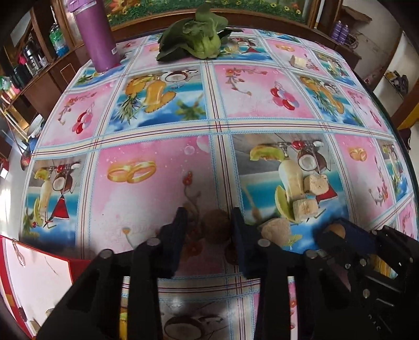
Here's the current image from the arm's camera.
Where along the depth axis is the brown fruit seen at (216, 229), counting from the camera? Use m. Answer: 0.110 metres
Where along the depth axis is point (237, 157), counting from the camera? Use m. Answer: 0.147 metres
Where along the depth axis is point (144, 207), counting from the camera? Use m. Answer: 0.128 metres
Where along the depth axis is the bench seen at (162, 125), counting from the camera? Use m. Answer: 0.163 metres
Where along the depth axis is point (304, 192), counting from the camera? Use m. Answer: 0.132 metres
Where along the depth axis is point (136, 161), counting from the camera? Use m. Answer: 0.146 metres
